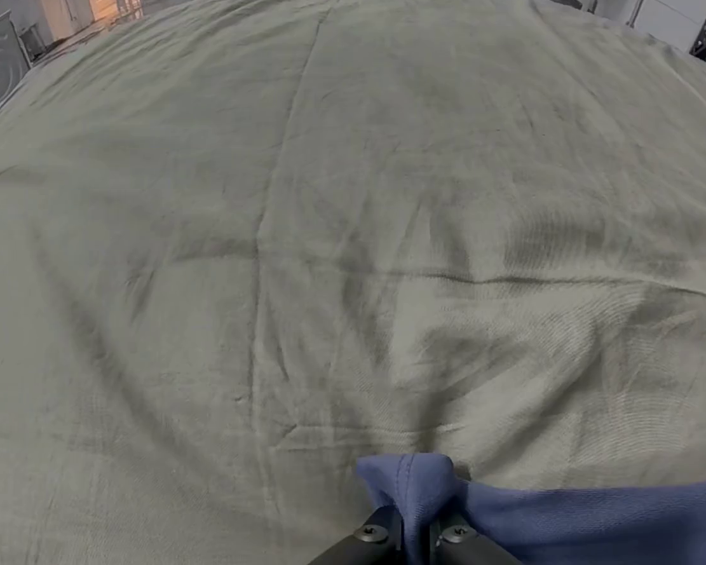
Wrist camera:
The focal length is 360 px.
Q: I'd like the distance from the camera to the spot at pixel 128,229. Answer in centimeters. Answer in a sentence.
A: It's 15 cm away.
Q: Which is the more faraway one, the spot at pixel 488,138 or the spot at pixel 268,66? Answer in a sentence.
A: The farther one is the spot at pixel 268,66.
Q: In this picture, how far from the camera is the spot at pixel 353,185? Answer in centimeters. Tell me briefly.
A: Around 15 cm.
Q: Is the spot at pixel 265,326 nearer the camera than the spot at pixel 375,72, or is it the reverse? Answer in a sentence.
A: The spot at pixel 265,326 is the nearer one.
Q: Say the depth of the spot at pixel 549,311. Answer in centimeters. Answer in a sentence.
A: It's roughly 11 cm from the lens.
